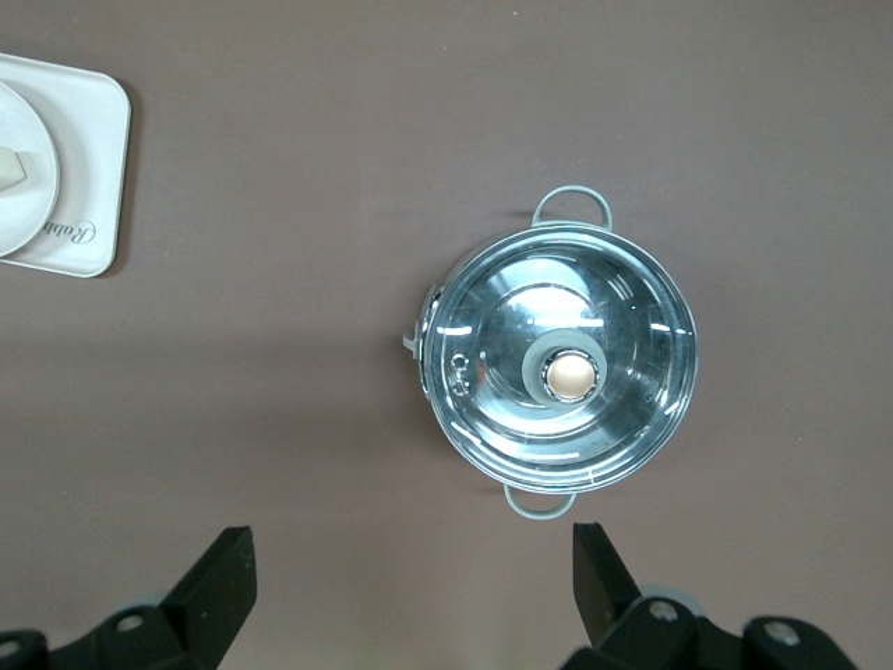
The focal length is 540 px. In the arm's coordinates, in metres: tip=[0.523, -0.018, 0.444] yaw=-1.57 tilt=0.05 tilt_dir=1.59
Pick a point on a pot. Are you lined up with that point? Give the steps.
Pot: at (553, 345)
Spot straight below the gripper: (451, 356)
Error right in the picture ≈ 0.086 m
Error up in the picture ≈ 0.019 m
Picture right, in the arm's axes = (cos(yaw), sin(yaw)) = (cos(-1.57), sin(-1.57)) = (0.001, -1.000)
Picture up, in the arm's axes = (-sin(yaw), cos(yaw)) = (1.000, 0.001)
Move = error right × picture right + error up × picture up = 0.086 × (0.001, -1.000) + 0.019 × (1.000, 0.001) = (0.019, -0.086) m
Target = tip + move = (0.523, -0.018) + (0.019, -0.086) = (0.542, -0.104) m
Distance to move = √(0.019² + (-0.086)²) = 0.088 m
Lined up (within 0.02 m)? 0.088 ≥ 0.02, so no
